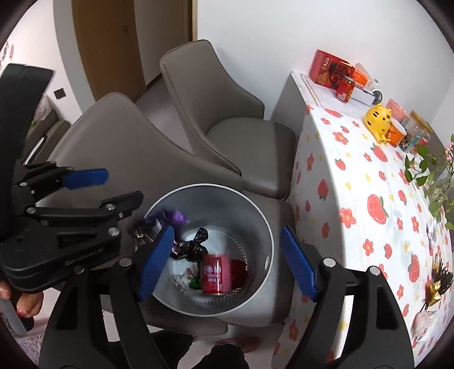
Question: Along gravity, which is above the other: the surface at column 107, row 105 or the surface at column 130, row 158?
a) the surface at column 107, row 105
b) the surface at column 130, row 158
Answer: a

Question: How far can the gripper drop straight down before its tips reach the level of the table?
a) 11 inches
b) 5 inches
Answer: b

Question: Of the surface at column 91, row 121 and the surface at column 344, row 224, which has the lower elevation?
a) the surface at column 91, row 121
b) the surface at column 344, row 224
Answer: b

